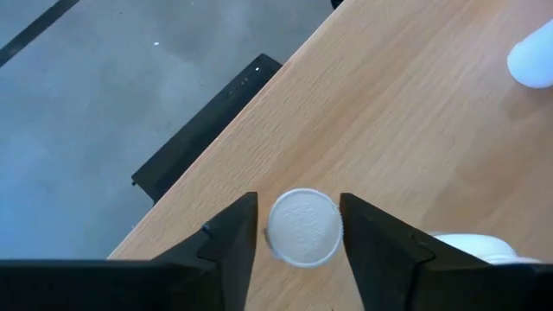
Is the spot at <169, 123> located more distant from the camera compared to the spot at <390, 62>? yes
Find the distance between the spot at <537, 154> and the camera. 0.165 m
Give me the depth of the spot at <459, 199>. 0.158 m
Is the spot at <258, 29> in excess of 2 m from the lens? no
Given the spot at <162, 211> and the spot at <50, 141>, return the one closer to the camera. the spot at <162, 211>
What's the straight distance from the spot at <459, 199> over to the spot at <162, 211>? 0.167 m
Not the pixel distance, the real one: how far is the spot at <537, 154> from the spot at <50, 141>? 1.461 m
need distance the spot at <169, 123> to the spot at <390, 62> 1.104 m
